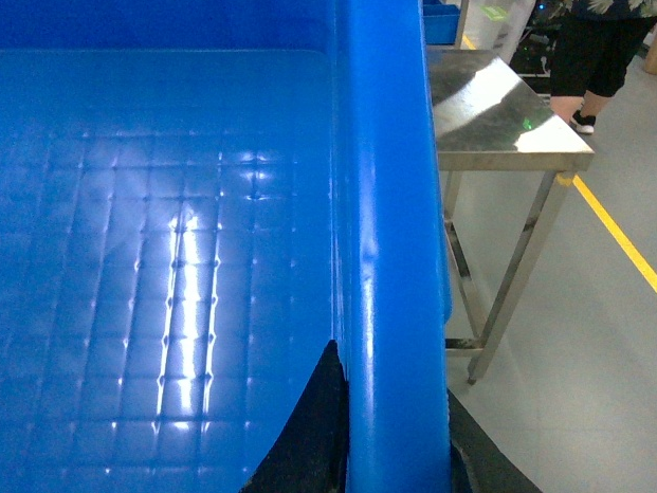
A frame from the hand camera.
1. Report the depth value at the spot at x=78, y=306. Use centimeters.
23.2 cm
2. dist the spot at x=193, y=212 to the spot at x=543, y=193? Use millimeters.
790 mm
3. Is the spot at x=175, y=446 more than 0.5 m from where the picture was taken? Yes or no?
No
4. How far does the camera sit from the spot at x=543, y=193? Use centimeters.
84.3 cm
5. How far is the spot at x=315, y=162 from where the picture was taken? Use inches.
10.1 in
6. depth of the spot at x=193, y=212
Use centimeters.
24.8 cm
